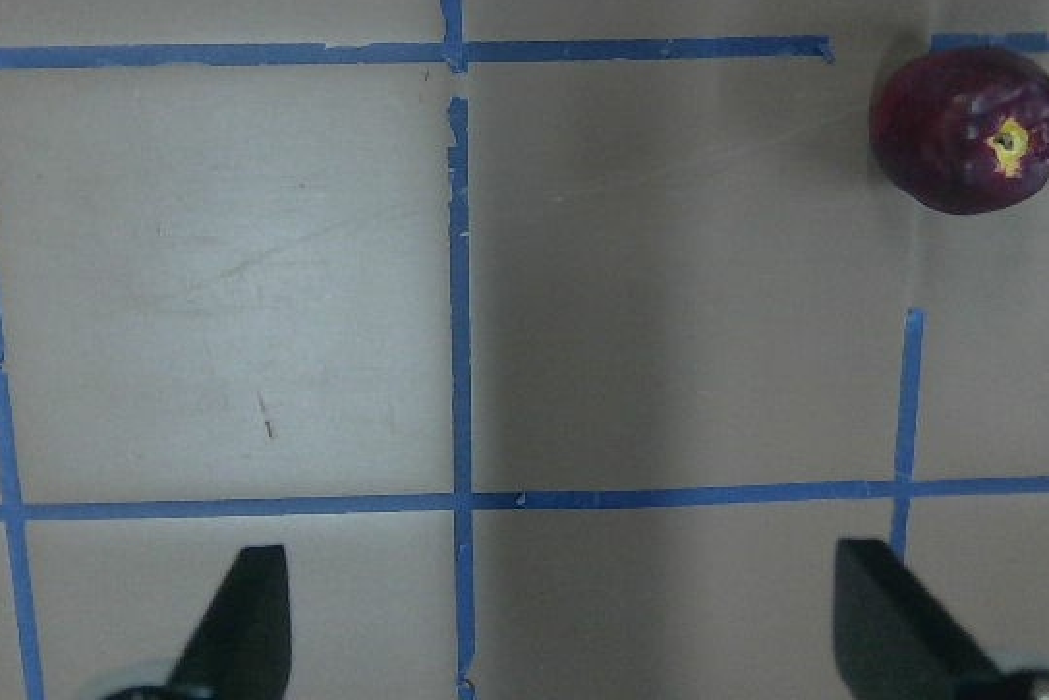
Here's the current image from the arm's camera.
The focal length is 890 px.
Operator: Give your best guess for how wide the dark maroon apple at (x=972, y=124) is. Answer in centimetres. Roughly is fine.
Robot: 8cm
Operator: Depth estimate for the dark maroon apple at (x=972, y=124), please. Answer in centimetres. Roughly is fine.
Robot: 38cm
